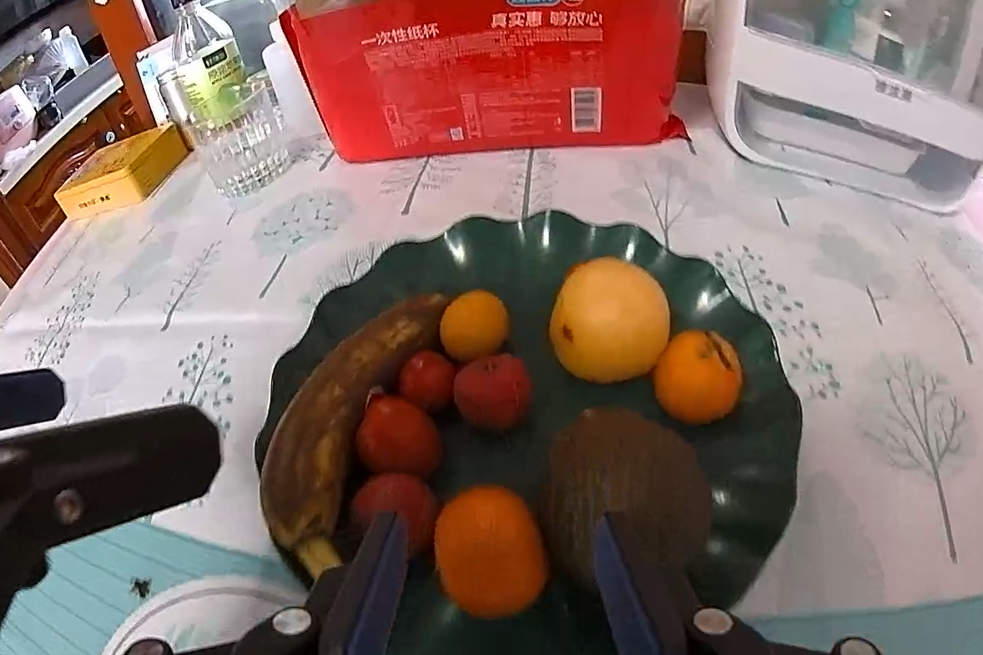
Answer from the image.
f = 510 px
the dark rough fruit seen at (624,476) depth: 15.2 cm
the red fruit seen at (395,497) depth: 18.2 cm
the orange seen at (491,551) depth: 15.9 cm
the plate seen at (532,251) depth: 27.5 cm
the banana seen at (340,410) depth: 20.3 cm
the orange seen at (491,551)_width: 3.7 cm
